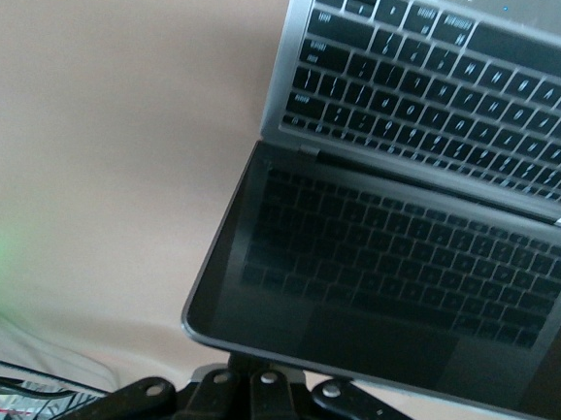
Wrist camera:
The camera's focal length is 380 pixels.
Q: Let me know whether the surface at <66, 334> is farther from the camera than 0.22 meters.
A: yep
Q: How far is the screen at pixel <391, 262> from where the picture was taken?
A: 0.223 meters
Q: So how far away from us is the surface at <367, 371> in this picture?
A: 0.159 meters
